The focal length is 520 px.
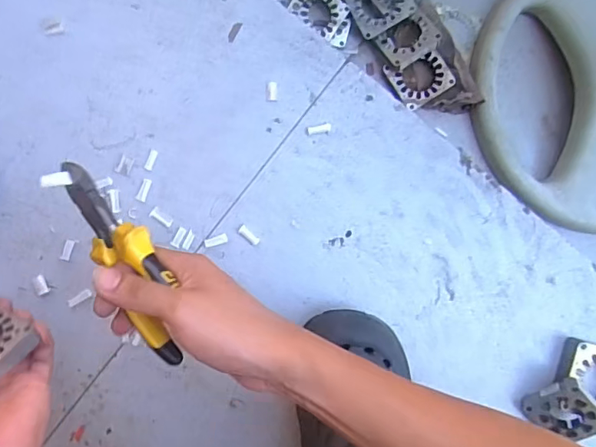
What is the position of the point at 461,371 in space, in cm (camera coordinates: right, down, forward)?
(17.1, 15.4, 55.4)

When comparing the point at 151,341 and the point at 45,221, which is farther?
the point at 45,221

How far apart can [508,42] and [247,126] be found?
1.543 ft

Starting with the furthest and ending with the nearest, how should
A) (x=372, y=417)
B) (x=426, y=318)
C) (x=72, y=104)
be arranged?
(x=426, y=318)
(x=72, y=104)
(x=372, y=417)

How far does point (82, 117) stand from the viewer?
19.26 inches

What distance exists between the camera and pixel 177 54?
0.50m

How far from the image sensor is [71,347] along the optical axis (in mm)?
501

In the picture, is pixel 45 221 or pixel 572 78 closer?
pixel 45 221

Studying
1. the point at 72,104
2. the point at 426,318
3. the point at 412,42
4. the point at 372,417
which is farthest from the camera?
the point at 412,42

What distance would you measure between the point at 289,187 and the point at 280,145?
44 mm

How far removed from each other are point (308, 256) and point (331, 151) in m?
0.11

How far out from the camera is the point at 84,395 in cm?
50.3

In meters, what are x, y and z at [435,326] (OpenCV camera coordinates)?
(0.143, 0.108, 0.550)

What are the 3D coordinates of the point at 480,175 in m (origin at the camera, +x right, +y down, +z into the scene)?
(0.191, -0.051, 0.551)

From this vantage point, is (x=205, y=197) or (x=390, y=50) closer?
(x=205, y=197)

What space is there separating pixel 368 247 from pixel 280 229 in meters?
0.09

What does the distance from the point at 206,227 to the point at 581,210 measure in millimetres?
550

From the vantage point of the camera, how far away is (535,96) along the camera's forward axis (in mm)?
777

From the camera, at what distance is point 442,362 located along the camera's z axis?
0.55 meters

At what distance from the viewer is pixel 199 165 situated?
0.51 metres

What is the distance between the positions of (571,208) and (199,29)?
57.4cm

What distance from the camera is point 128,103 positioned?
49.5 cm

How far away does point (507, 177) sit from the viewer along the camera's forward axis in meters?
0.75
